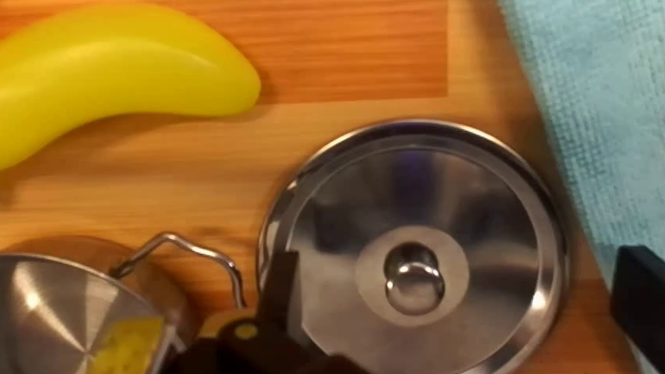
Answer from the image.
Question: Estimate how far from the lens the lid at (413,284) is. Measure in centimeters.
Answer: About 18 cm from the camera.

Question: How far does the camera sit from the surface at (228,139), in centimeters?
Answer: I'd estimate 18 cm.

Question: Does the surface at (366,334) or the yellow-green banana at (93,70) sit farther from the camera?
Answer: My answer is the surface at (366,334).

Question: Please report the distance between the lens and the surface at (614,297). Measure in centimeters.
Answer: Its depth is about 16 cm.

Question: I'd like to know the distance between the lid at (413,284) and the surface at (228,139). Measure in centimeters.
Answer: My estimate is 7 cm.

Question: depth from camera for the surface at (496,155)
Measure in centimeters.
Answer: It's about 17 cm away.

